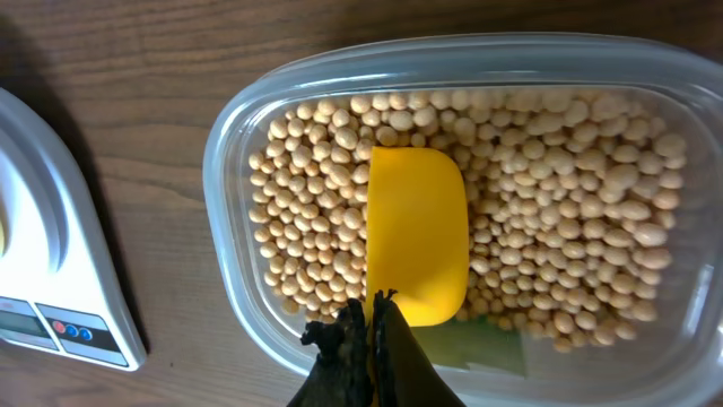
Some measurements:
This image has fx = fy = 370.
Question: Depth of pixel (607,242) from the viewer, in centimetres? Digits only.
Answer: 11.8

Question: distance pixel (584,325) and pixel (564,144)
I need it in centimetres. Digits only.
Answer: 6.4

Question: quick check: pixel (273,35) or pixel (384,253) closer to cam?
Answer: pixel (384,253)

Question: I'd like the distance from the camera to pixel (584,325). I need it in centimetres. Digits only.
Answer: 12.7

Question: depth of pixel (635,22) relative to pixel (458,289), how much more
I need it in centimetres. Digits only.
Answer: 2.0

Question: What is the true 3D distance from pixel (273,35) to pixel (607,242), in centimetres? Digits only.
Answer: 16.3

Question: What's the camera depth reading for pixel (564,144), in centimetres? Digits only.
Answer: 11.3

